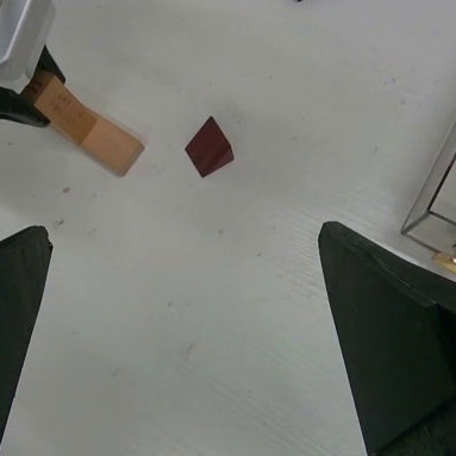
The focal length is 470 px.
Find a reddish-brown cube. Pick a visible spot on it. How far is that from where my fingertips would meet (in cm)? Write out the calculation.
Where the fingertips would meet: pixel (183, 234), depth: about 14.9 cm
Reddish-brown cube: pixel (210, 149), depth: about 35.1 cm
Ahead = object depth - fingertip depth = 35.1 - 14.9 = 20.2 cm
Right of the fingertips: about 1.3 cm
Down from the fingertips: about -3.7 cm
Straight-line distance = sqrt(ahead^2 + right^2 + down^2) = sqrt(20.2^2 + 1.3^2 + (-3.7)^2) = 20.6 cm
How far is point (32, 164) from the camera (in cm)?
38.9
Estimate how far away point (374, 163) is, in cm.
34.5
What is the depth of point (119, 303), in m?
0.343
